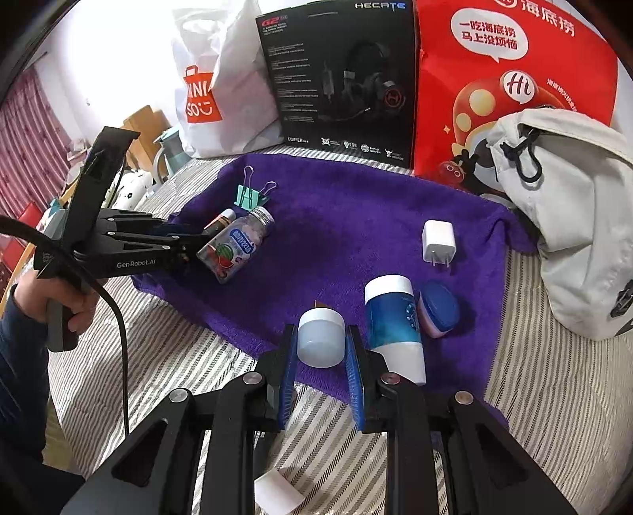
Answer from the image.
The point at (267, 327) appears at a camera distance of 192 mm.
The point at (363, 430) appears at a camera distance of 66 mm.
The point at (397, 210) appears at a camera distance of 241 mm.
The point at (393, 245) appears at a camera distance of 220 mm.
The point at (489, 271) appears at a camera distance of 166 mm.
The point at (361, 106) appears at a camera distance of 253 mm.
